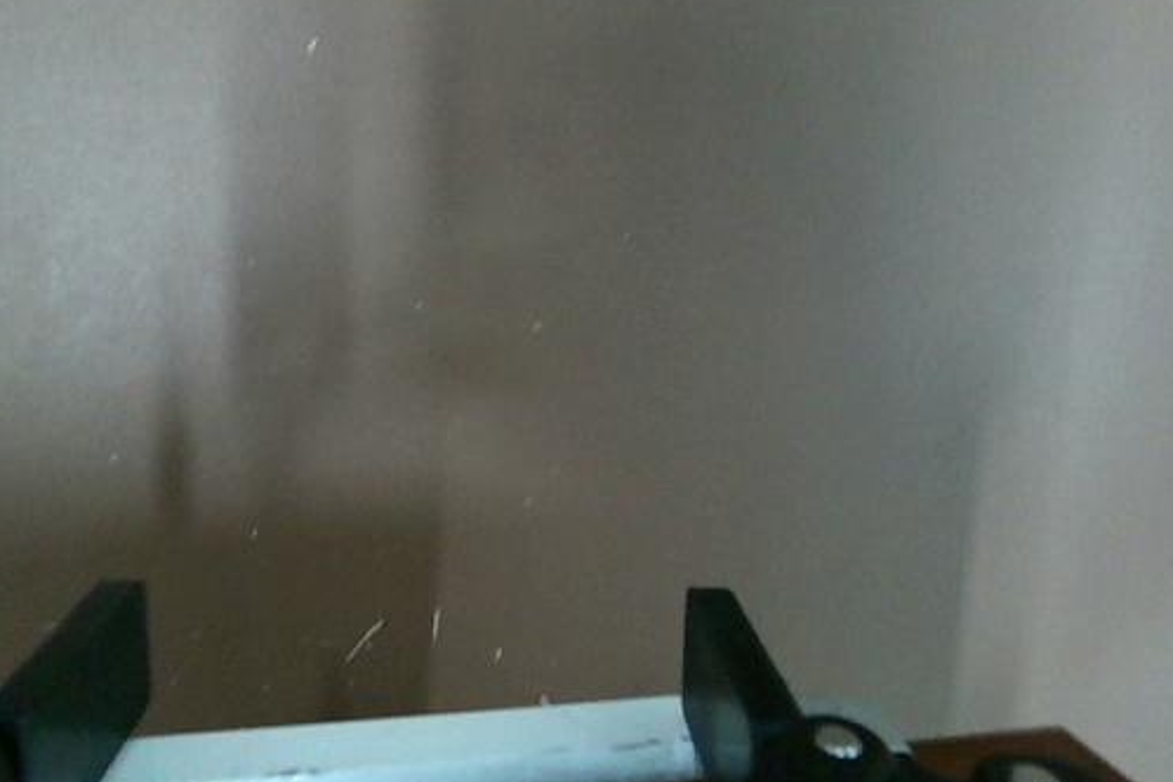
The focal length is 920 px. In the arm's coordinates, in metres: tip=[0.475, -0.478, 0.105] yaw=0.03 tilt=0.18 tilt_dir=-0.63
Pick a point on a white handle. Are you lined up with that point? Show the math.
White handle: at (418, 761)
Spot straight below the gripper: (385, 415)
Error right in the image ≈ -0.002 m
Error up in the image ≈ -0.006 m
Image right, in the arm's axes = (cos(yaw), sin(yaw)) = (cos(0.03), sin(0.03)) = (1.000, 0.030)
Image up, in the arm's axes = (-sin(yaw), cos(yaw)) = (-0.030, 1.000)
Move = error right * image right + error up * image up = -0.002 * (1.000, 0.030) + (-0.006) * (-0.030, 1.000) = (-0.002, -0.006) m
Goal = tip + move = (0.475, -0.478) + (-0.002, -0.006) = (0.473, -0.484) m
Length of the move = sqrt((-0.002)^2 + (-0.006)^2) = 0.006 m
Lined up (within 0.02 m)? 0.006 < 0.02, so yes
